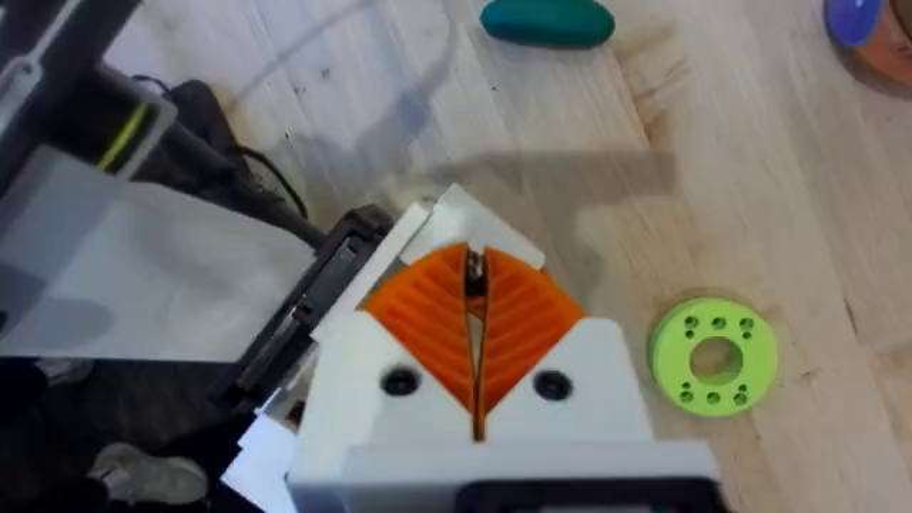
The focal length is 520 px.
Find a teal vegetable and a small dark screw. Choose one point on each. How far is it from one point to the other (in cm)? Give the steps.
Teal vegetable: pixel (549, 22), depth ≈ 35.1 cm
Small dark screw: pixel (470, 275), depth ≈ 16.1 cm
Offset in the image plane ≈ 17.1 cm
Depth offset = 35.1 - 16.1 = 19.0 cm
Distance = sqrt(offset in the image plane^2 + depth offset^2) = sqrt(17.1^2 + 19.0^2) = 25.6 cm
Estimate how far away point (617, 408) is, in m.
0.11
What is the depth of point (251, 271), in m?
0.22
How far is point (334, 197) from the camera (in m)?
0.41
